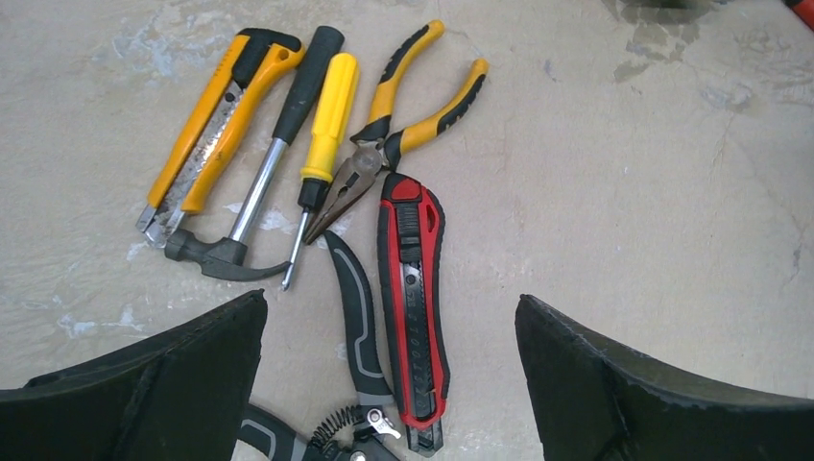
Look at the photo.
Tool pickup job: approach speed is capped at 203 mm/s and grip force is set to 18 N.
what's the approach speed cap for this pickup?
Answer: The approach speed is capped at 203 mm/s.
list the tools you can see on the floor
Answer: hammer, screwdriver, pliers, two utility knives, pruning shears
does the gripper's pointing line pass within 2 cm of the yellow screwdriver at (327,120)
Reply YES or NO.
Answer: NO.
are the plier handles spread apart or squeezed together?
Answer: spread apart
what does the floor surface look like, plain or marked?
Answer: It's a greyish-beige surface with pale, blotchy patches.
